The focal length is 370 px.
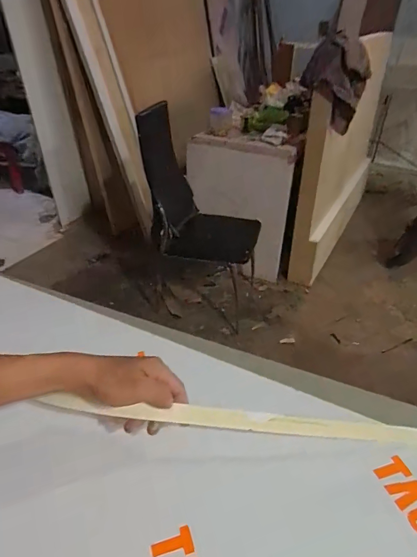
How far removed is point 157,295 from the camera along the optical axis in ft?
7.045

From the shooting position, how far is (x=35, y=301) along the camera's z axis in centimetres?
102.5

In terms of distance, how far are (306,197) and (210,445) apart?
169.6 centimetres

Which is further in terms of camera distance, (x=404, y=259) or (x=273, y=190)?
(x=404, y=259)

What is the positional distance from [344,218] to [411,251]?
56.9 cm

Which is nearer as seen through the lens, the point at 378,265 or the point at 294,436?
the point at 294,436

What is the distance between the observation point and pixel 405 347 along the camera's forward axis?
1792 millimetres

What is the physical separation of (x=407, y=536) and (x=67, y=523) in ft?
1.200

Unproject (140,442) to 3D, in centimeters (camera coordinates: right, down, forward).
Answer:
(-8.8, 21.0, 48.1)

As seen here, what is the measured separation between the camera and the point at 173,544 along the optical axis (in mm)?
388

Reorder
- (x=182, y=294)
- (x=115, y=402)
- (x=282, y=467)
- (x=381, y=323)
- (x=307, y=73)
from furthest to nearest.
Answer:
1. (x=182, y=294)
2. (x=381, y=323)
3. (x=307, y=73)
4. (x=282, y=467)
5. (x=115, y=402)

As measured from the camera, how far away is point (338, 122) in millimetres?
1652

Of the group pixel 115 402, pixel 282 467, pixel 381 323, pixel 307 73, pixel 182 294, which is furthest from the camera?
pixel 182 294

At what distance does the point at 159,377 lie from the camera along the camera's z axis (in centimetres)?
42.7

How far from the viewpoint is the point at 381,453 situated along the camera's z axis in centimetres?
46.1

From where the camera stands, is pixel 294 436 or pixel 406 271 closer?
pixel 294 436

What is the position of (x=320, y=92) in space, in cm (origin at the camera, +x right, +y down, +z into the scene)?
(49.6, -82.3, 165.6)

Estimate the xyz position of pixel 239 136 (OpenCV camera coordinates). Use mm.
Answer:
(160, -738, 1949)

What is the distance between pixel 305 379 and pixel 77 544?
36.8cm

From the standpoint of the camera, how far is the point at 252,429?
1.475ft

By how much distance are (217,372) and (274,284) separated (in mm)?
1658

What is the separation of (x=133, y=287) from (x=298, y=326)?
964mm

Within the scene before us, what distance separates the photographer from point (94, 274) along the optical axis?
90.64 inches
